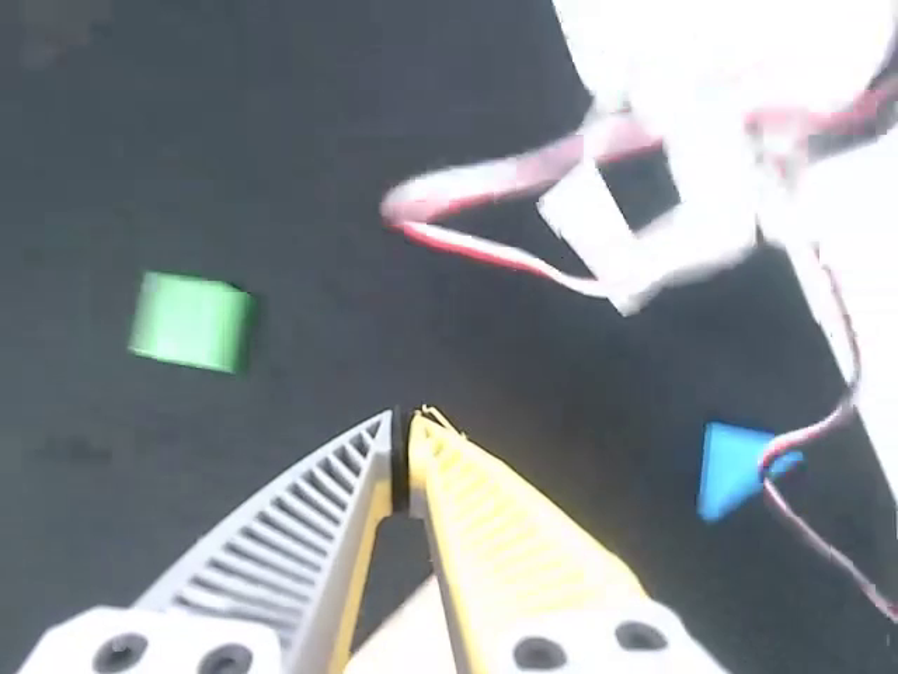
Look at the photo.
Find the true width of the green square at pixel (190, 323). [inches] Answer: 2.0 in
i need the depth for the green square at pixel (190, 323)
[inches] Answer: 10.6 in
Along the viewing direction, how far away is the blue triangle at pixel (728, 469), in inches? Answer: 9.7 in
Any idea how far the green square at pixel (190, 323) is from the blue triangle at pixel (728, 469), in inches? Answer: 8.8 in
